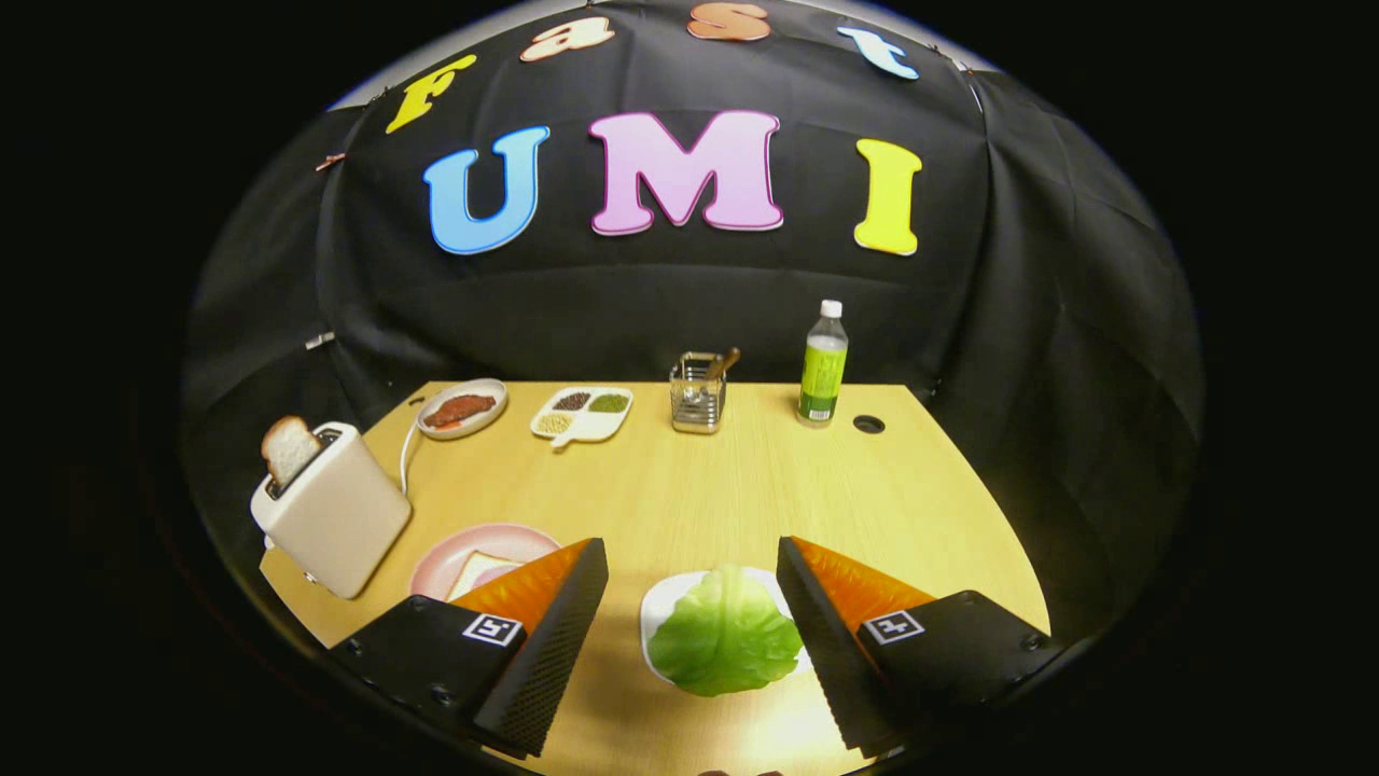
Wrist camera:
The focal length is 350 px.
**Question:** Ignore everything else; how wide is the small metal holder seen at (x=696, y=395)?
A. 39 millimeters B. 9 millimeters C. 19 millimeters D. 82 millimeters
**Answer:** D

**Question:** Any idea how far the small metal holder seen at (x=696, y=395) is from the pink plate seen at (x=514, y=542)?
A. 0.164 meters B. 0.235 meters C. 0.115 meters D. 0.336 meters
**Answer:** D

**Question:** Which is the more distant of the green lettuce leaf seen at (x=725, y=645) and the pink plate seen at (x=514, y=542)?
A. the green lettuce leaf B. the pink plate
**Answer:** B

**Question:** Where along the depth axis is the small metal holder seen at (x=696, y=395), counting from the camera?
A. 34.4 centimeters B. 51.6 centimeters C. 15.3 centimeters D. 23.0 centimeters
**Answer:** B

